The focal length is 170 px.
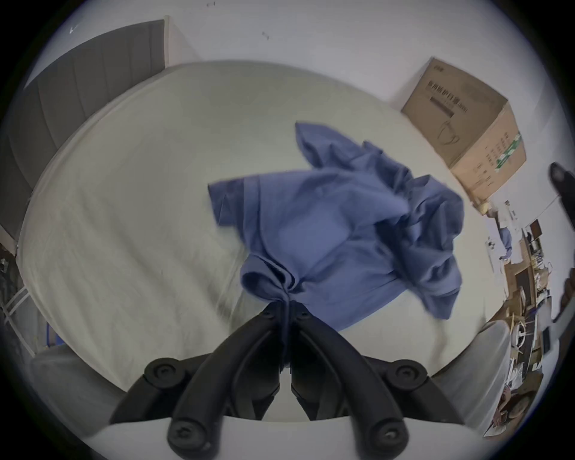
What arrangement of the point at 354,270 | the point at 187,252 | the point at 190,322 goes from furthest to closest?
1. the point at 354,270
2. the point at 187,252
3. the point at 190,322

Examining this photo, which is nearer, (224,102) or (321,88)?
(224,102)

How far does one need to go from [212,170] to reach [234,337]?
0.579 feet

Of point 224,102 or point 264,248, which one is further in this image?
point 224,102

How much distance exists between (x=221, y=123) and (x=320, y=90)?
0.417m

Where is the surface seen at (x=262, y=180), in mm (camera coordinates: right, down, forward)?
(-21, -43, 139)

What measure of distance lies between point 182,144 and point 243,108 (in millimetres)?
148

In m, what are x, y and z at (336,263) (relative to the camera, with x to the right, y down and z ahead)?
(0.047, 0.032, 0.161)

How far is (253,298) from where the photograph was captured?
0.438 ft

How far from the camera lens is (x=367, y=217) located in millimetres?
167

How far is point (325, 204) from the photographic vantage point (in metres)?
0.163

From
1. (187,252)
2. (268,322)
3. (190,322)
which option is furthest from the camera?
(187,252)

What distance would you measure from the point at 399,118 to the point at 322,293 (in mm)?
885

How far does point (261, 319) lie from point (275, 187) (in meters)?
0.103

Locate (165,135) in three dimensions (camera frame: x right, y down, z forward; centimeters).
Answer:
(-18.9, -14.7, 19.2)

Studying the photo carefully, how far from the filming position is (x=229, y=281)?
0.437ft

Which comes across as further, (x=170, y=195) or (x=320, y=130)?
(x=320, y=130)

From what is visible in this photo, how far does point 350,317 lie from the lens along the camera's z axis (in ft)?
0.473

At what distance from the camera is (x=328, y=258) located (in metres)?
0.161

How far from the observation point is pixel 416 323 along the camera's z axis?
15.5 centimetres

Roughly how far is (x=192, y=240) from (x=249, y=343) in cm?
11.1

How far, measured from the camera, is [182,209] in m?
0.150

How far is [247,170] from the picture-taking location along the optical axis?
0.190 meters
